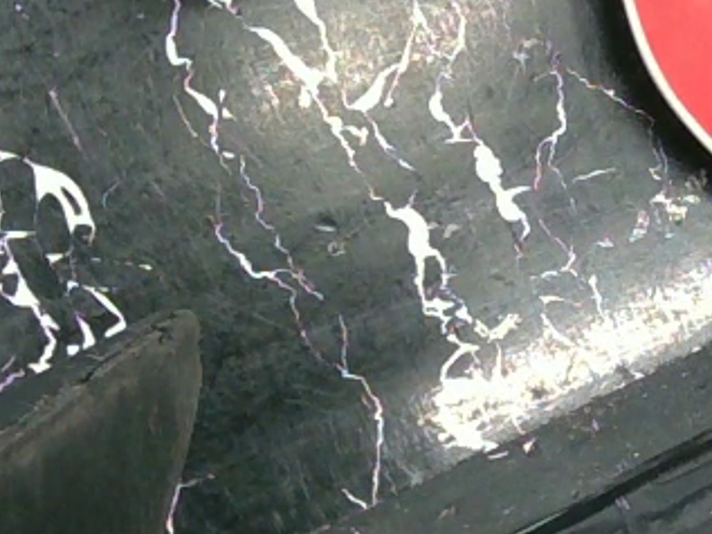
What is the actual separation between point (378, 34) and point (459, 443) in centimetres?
14.3

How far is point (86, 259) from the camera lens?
33.2 centimetres

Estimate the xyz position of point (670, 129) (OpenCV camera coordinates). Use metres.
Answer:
(0.113, -0.049, 0.335)

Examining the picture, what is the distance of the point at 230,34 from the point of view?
33.2 cm

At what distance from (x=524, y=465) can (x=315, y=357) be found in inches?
3.23

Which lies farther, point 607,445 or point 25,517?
point 607,445

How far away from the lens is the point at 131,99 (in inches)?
13.05

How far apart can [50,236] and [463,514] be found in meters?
0.167

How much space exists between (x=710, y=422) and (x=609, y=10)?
6.05 inches

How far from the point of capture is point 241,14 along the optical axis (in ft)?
1.089

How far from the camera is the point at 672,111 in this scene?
0.335 metres

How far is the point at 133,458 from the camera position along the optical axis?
0.428 ft

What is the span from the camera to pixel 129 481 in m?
0.128

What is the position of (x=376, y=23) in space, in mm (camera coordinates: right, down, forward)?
(8, -84, 333)

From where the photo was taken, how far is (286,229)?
0.333m

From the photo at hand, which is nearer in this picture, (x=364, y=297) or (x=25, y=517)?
(x=25, y=517)

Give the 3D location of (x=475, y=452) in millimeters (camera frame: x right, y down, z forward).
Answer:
(42, 64, 336)

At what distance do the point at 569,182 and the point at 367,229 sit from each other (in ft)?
0.238

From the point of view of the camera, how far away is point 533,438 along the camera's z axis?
1.109ft
